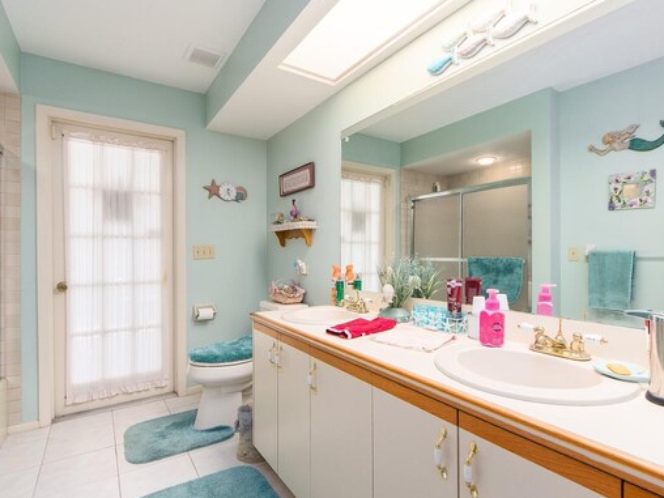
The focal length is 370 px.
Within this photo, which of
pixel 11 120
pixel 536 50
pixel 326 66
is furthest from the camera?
pixel 11 120

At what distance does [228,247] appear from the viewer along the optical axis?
3.04 meters

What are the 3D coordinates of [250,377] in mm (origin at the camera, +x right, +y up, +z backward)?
(-502, -792, -2350)

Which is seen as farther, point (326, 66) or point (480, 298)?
point (326, 66)

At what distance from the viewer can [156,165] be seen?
285cm

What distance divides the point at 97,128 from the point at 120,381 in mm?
1820

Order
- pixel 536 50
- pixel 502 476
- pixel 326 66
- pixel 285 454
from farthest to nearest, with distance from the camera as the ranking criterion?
1. pixel 326 66
2. pixel 285 454
3. pixel 536 50
4. pixel 502 476

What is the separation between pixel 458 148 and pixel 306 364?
109 centimetres

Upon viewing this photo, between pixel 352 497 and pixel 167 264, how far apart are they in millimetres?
2242

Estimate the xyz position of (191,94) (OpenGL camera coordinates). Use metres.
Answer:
(-1.10, 1.22, -2.89)

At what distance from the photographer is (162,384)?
2.92 metres

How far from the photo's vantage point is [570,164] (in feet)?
3.80

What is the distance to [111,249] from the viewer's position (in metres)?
2.71

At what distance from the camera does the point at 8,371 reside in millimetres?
2374

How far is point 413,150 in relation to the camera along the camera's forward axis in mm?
1709

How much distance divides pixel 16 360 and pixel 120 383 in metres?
0.64

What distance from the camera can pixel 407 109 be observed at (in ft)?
5.53

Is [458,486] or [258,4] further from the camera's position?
[258,4]

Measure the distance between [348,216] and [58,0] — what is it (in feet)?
6.00

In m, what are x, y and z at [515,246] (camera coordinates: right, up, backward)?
(0.68, 0.01, -1.32)

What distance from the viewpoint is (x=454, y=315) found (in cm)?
148

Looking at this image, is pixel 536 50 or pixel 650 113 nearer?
pixel 650 113

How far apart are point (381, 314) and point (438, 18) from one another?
132cm
